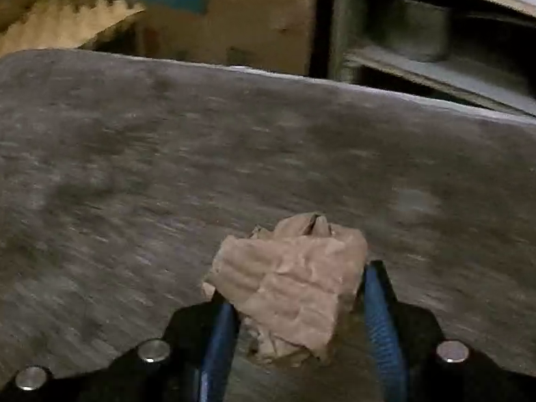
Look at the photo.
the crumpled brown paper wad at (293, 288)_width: 4.0 cm
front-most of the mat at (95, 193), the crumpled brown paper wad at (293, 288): the crumpled brown paper wad
